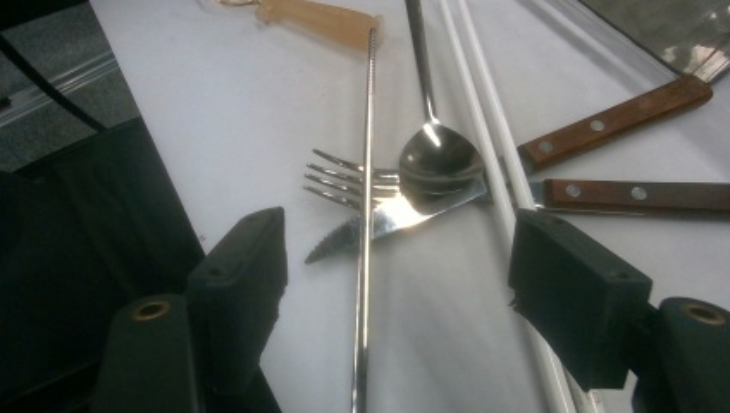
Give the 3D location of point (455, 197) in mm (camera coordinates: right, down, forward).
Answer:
(40, -4, 163)

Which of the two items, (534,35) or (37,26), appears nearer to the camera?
(534,35)

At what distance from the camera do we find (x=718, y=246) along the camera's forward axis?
0.155 m

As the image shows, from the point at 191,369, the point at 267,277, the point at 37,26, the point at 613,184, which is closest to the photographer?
the point at 191,369

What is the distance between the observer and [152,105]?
0.690 feet

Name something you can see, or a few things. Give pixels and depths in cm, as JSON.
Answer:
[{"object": "metal straw", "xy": [365, 214], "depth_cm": 16.5}, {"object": "spoon", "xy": [439, 159], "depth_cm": 15.7}, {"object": "fork", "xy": [345, 181], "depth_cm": 18.0}]

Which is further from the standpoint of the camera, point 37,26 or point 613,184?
point 37,26

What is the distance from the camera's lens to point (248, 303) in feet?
0.237

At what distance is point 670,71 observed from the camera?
0.625 ft

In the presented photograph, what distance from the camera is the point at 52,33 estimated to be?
115.0 cm

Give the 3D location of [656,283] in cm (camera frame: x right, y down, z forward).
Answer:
(11.9, 3.1, 15.1)

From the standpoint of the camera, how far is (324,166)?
0.185m

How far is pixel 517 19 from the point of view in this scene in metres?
0.215

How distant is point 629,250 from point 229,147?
192 mm

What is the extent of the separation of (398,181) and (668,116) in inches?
5.16

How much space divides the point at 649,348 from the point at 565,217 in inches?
4.36

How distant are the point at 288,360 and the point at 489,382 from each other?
0.079m

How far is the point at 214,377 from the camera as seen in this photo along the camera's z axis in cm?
6.8
